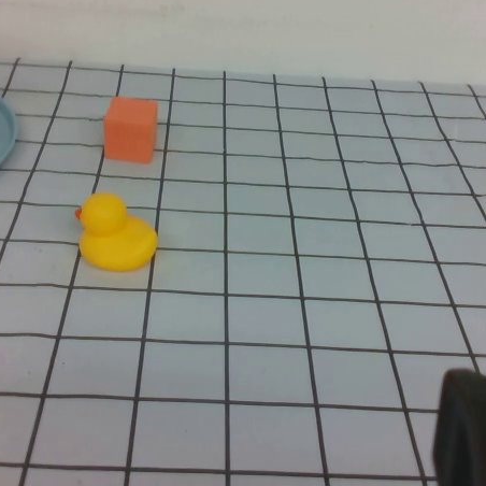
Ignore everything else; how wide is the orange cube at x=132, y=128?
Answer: Approx. 4.0cm.
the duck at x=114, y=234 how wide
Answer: Approx. 4.6cm.
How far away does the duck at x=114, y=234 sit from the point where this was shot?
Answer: Approx. 40.3cm.
